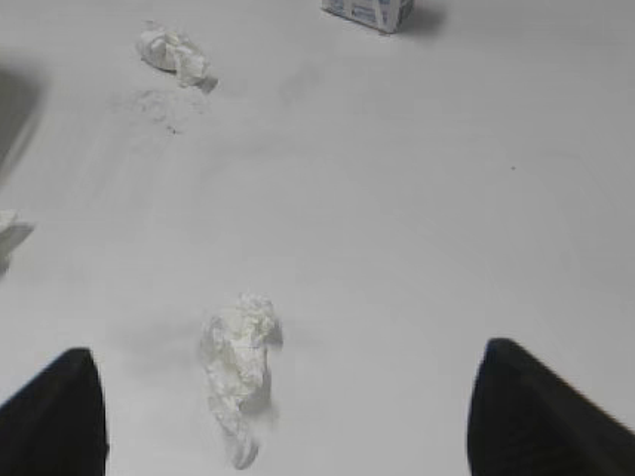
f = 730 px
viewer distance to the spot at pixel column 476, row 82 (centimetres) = 50.0
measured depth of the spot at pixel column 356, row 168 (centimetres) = 45.0
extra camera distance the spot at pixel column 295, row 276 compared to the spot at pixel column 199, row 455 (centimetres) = 6.6
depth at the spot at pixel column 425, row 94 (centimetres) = 49.3
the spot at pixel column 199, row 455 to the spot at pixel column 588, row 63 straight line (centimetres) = 37.4
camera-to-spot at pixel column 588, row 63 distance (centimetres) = 51.3
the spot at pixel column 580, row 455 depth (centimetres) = 8.4
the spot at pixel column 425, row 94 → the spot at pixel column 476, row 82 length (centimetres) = 3.8
